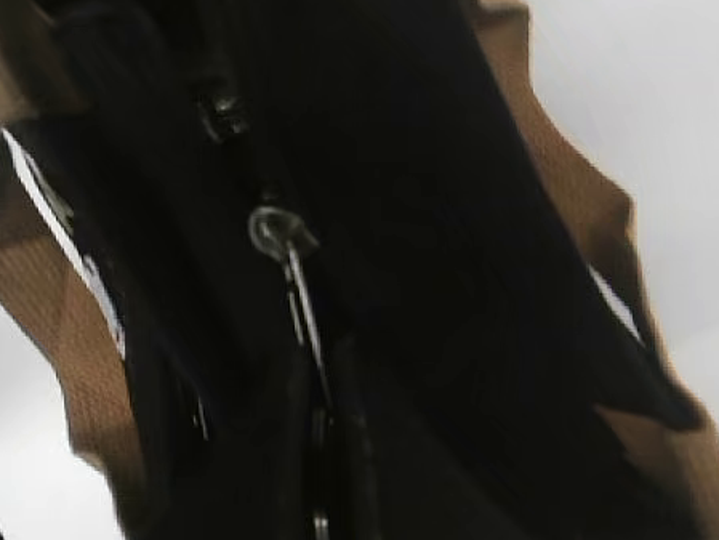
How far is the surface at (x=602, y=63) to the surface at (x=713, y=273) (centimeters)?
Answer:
That's roughly 10.7 centimeters.
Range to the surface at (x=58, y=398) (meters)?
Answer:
I'd say 0.344 meters.
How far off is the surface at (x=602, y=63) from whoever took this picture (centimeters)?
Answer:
I'd say 35.4 centimeters.
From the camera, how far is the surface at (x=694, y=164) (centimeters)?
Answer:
I'd estimate 36.0 centimeters.
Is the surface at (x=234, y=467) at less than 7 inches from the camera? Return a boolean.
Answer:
True
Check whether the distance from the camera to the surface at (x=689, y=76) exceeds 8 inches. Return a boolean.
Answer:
True
